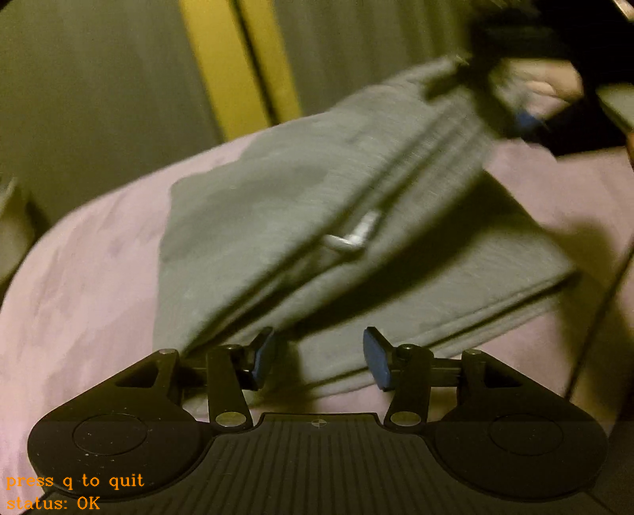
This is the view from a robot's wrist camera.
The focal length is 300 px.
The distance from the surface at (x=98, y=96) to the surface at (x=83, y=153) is 0.301 m.
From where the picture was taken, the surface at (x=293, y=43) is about 0.960 m away.
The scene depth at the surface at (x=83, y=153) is 1.019 m.
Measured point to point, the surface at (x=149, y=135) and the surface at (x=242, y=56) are 0.532 m apart.
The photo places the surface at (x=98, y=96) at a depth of 0.868 m.
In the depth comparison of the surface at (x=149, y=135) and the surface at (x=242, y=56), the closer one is the surface at (x=242, y=56).
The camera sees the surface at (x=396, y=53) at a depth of 1.039 m.
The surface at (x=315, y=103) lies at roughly 1.161 m from the camera.
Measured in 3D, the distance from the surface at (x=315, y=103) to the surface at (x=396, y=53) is 0.447 m.
